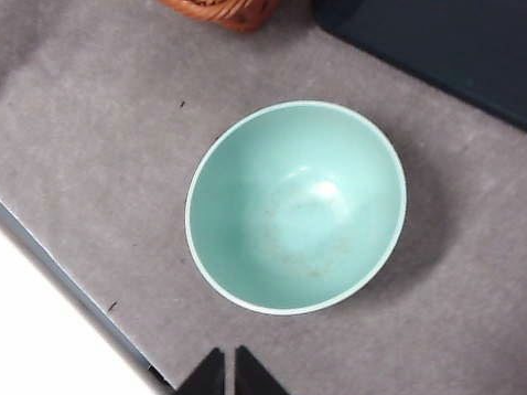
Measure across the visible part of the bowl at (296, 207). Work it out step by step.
True size ≈ 12.2 cm
Opposite edges: (185, 207), (406, 207)
Apparent size = 406 − 185 = 221 px
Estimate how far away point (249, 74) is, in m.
0.36
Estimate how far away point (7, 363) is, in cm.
36.4
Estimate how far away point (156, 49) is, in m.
0.40
